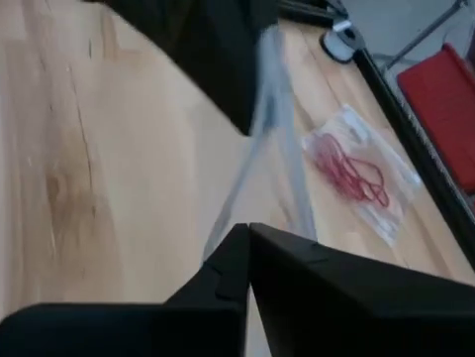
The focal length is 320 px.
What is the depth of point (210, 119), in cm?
35.0
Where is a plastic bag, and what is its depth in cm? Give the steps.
Pixel: (363, 168)
Edge pixels: (323, 127), (404, 211)
Apparent span = sqrt((404 - 323)^2 + (211 - 127)^2) = 117 px
True span ≈ 15.4 cm
Depth = focal length * true span / apparent span = 320 * 15.4 / 117 = 42.1 cm
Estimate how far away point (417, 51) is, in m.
1.30
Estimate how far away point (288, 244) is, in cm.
8.1
